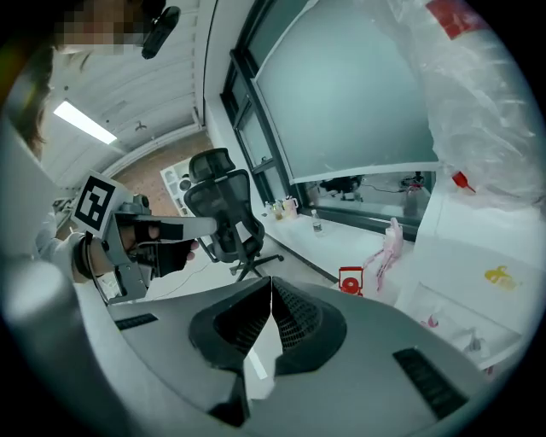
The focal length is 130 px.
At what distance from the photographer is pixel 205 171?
0.735m

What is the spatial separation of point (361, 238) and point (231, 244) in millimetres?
934

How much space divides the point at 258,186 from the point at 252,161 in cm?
43.6

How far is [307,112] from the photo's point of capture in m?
0.792

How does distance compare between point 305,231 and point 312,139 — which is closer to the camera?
point 312,139

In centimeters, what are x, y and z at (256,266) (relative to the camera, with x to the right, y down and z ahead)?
(-20.3, 60.1, 146.6)

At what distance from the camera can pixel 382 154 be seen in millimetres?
545

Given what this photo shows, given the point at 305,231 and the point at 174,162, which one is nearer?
the point at 305,231

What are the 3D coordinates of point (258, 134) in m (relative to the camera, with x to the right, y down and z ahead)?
(-0.200, -1.070, 1.505)

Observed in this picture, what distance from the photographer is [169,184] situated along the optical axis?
86.02 inches

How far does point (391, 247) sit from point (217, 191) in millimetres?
1027

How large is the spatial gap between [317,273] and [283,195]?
1.209 m

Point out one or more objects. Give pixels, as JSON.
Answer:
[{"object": "dispenser", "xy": [478, 274]}]

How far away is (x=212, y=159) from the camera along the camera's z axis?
0.745m

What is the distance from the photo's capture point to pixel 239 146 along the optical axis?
6.395ft

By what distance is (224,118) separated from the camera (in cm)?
176.7

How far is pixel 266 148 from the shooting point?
1.510m

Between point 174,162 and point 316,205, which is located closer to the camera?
point 316,205
